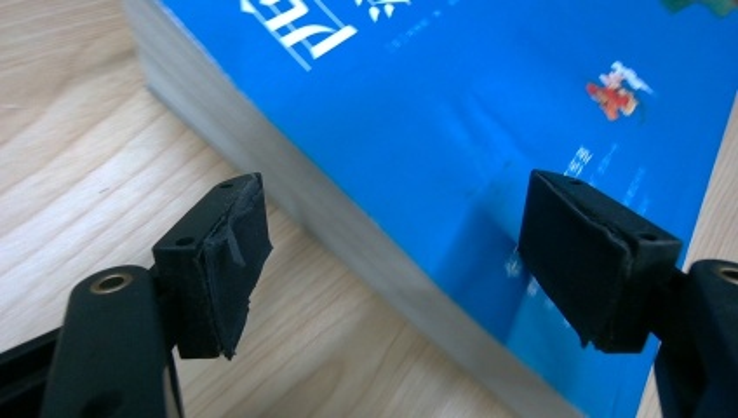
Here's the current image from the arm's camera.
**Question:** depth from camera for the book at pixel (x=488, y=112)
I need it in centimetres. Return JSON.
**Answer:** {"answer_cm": 12}

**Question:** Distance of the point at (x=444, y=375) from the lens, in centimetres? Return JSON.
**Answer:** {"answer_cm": 12}

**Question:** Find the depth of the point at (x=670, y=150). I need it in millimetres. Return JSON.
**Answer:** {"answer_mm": 137}

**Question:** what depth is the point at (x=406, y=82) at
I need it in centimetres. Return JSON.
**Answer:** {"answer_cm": 11}

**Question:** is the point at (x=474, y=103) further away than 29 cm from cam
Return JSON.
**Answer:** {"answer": false}

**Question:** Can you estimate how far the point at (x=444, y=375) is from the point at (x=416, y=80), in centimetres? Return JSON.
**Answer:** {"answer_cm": 9}

